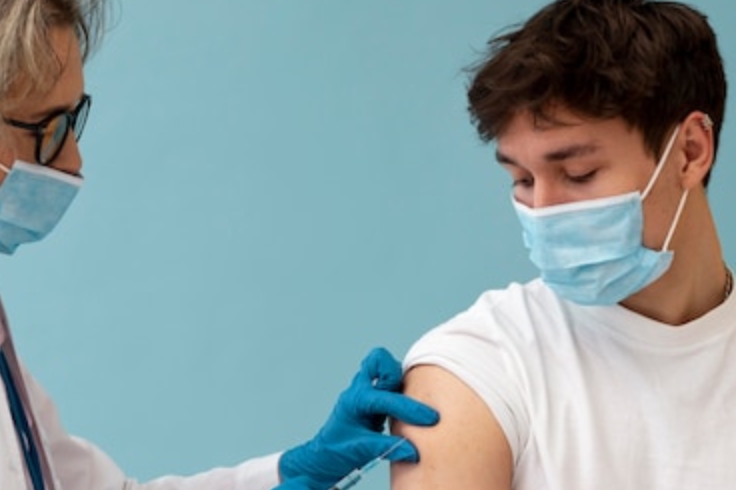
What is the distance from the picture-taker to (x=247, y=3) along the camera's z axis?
111 inches

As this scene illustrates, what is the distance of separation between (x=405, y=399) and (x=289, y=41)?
1.23 m

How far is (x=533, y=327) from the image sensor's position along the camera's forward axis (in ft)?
5.87

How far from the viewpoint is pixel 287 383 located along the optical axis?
2.75 m

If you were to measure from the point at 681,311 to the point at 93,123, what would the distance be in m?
1.29

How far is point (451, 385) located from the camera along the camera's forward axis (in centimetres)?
170

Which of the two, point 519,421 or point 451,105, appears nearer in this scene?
point 519,421

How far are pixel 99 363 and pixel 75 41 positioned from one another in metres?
1.12

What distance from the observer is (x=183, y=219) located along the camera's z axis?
2774mm

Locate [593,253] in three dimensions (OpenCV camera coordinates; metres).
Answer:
(0.23, 0.01, 1.70)

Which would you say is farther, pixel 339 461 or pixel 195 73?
pixel 195 73

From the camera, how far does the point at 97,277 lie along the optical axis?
2.76 metres

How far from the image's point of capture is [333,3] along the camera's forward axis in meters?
2.83

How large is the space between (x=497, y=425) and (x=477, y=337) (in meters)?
0.13

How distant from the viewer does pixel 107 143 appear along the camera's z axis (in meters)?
2.78

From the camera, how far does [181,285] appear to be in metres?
2.76

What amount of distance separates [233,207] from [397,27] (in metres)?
0.42

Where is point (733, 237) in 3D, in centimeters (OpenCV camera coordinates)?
(64, -1, 290)

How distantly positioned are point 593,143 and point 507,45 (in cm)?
16

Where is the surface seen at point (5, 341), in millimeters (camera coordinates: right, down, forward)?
(-403, 106, 1791)

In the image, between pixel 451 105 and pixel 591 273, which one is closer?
pixel 591 273
